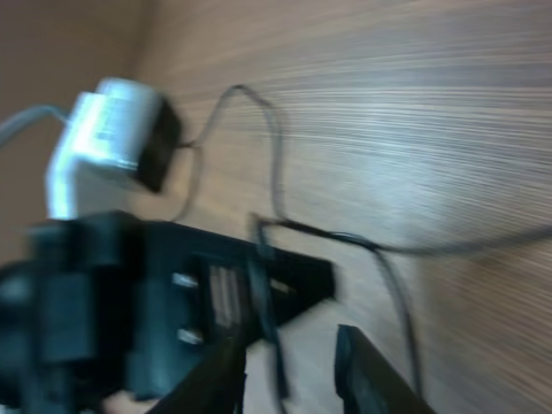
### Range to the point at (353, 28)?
31.4 centimeters.

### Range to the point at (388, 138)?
26.4 centimeters.

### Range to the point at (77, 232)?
12.9 centimeters.

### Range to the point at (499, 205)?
19.6 centimeters.

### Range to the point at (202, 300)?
14.9 centimeters.

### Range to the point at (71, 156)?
16.2 centimeters.

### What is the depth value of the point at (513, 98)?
20.2 centimeters.

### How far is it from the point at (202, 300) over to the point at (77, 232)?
5.1 centimeters.

